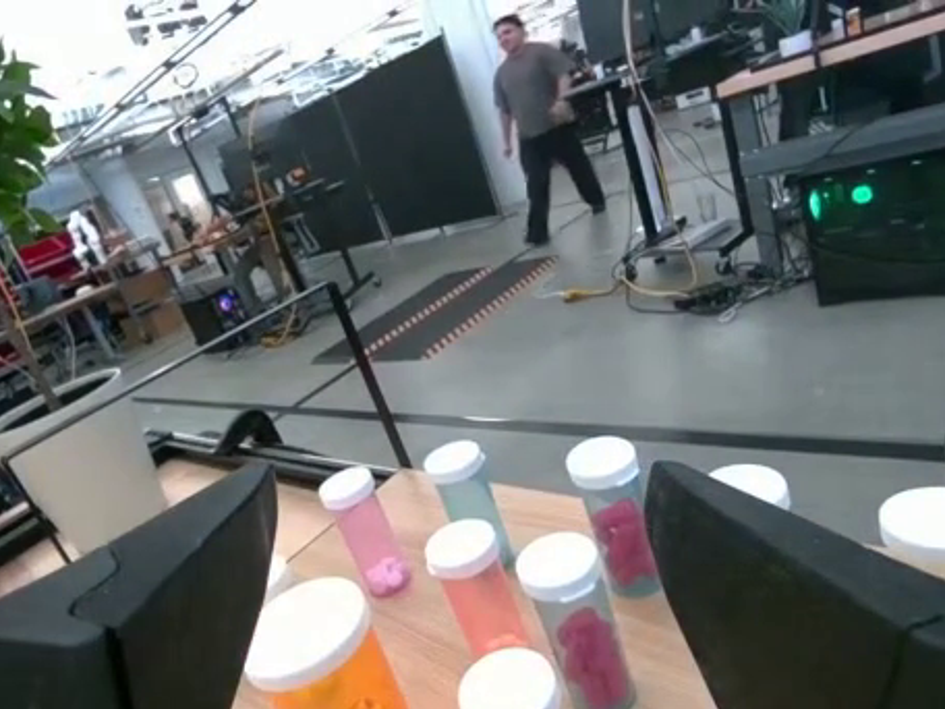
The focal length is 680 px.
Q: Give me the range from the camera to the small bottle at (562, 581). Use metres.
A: 0.208 m
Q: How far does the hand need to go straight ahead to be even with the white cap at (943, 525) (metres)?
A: 0.048 m
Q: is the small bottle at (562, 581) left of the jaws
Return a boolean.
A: false
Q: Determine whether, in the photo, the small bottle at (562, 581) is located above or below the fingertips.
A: below
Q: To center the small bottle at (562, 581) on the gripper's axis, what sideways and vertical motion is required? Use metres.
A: right: 0.038 m, down: 0.076 m
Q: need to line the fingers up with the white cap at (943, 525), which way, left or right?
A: right
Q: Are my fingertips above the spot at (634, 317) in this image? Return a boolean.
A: false
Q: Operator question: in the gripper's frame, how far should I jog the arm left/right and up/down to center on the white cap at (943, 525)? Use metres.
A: right: 0.125 m, down: 0.038 m
